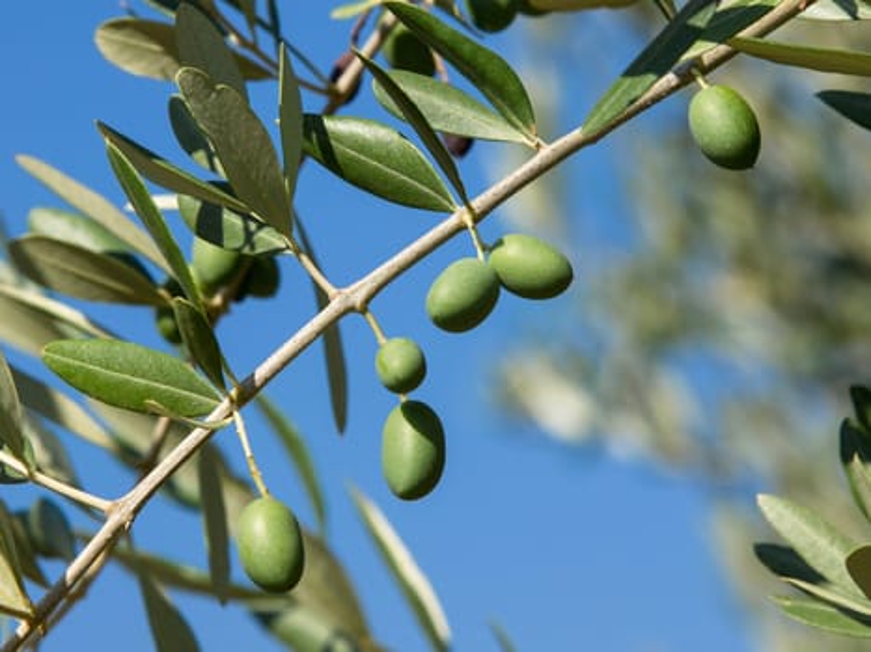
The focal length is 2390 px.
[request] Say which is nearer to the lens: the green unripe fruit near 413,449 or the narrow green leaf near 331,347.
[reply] green unripe fruit
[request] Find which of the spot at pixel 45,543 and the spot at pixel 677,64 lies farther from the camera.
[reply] spot at pixel 45,543
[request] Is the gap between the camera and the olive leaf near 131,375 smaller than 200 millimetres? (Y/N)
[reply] N
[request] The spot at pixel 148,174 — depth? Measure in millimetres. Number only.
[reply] 505
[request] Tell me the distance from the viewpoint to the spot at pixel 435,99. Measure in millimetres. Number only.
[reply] 530
